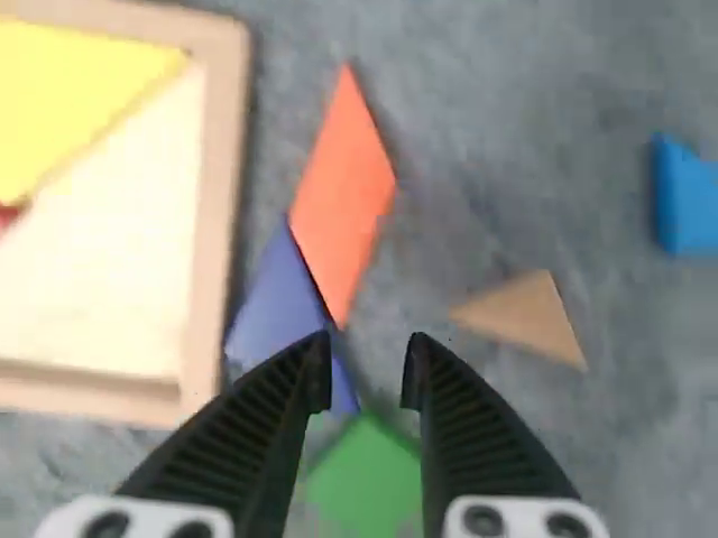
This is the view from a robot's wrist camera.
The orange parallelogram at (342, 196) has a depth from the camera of 6.0 inches.
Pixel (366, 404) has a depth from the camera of 6.9 inches.
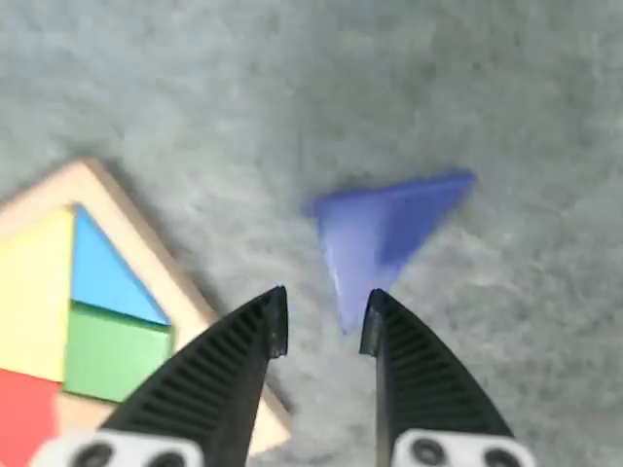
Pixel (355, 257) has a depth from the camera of 5.8 inches.
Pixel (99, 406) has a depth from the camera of 6.7 inches.
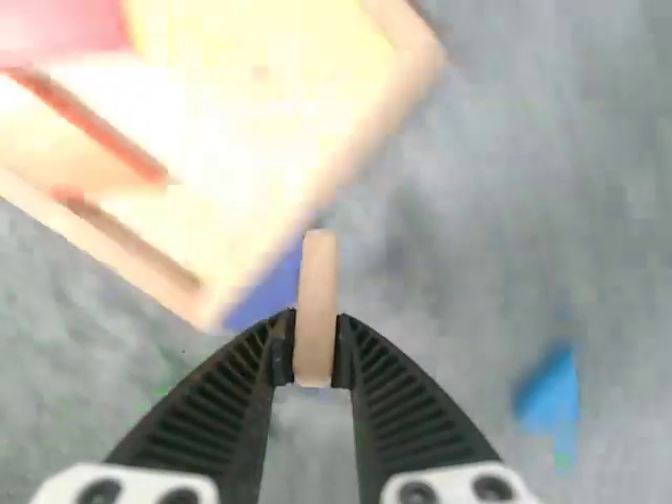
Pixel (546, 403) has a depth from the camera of 7.9 inches.
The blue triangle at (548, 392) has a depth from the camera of 7.7 inches.
